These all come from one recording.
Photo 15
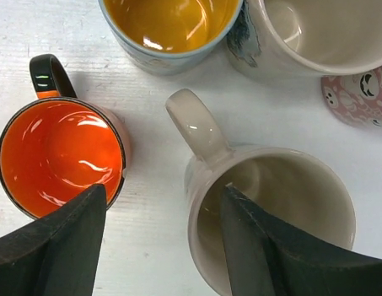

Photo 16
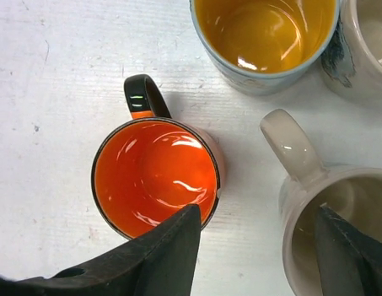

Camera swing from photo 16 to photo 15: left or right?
right
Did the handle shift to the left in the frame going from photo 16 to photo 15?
yes
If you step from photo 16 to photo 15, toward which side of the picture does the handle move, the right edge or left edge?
left edge
